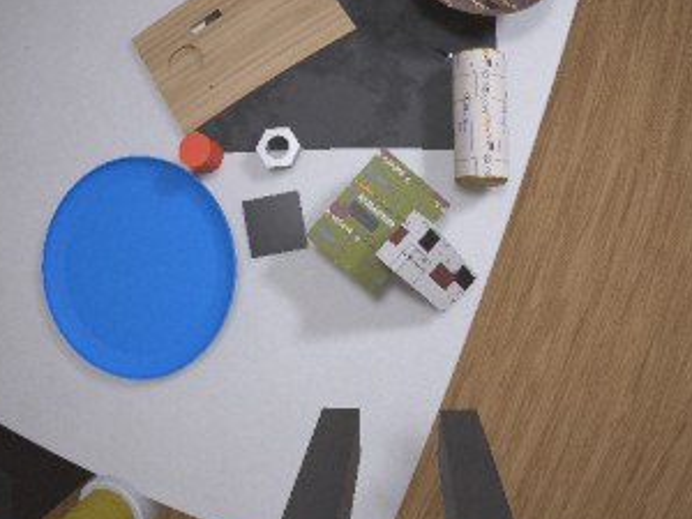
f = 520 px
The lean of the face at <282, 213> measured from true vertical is 90°.
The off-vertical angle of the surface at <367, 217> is 90°.
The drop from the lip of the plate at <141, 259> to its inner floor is 1.3 cm.
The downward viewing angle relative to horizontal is 87°.
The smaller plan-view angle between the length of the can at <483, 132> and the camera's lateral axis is 90°.
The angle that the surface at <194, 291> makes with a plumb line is 90°.
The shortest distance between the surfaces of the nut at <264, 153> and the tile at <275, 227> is 2.3 cm.
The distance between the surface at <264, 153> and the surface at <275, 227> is 7.5 cm.
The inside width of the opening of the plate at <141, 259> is 23.3 cm.
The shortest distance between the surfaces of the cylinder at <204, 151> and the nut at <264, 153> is 4.0 cm.
